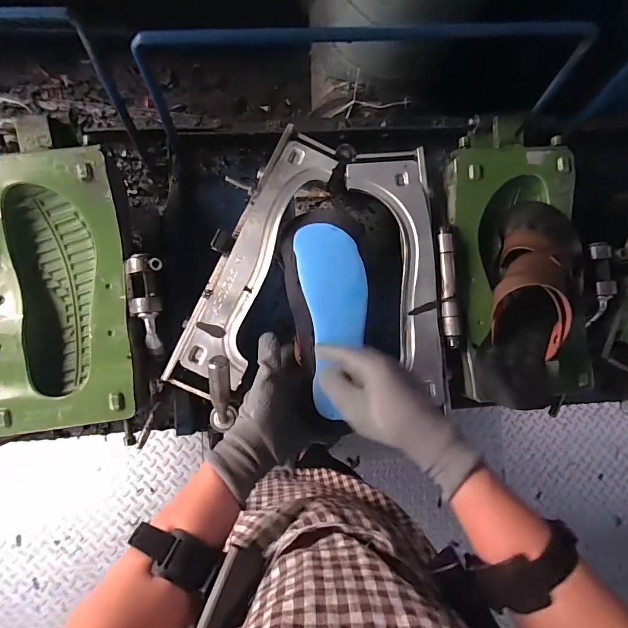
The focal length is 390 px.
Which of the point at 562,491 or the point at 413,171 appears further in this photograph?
the point at 562,491

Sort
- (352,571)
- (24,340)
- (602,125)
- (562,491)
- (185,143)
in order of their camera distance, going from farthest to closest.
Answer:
1. (562,491)
2. (602,125)
3. (185,143)
4. (24,340)
5. (352,571)

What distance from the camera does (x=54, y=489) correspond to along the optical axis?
1250 mm

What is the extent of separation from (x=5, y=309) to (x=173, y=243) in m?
0.241

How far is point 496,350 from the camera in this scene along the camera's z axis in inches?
19.51

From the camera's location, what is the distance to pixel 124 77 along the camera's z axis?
1.255 m

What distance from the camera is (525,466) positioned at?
4.533 ft

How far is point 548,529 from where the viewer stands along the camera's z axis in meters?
0.316

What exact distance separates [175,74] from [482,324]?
52.34 inches

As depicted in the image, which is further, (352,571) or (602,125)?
(602,125)

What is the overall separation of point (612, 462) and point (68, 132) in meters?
1.885

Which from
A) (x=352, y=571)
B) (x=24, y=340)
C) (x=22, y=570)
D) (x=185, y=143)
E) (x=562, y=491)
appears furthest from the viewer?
(x=562, y=491)

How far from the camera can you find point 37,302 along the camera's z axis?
494 millimetres

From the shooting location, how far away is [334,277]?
1.551 ft

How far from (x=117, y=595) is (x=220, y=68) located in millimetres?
1508

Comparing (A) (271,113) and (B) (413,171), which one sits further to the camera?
(A) (271,113)

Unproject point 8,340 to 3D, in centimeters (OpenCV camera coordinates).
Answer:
(-37.2, 3.2, 46.9)

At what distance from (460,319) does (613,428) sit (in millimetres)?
1388

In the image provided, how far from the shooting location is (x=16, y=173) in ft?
1.549

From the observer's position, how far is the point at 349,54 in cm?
84.3

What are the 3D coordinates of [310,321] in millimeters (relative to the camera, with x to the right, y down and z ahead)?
(-4, 9, 468)

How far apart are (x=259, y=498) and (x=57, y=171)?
0.499m

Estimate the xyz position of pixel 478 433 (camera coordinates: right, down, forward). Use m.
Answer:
(0.589, 0.427, 1.379)
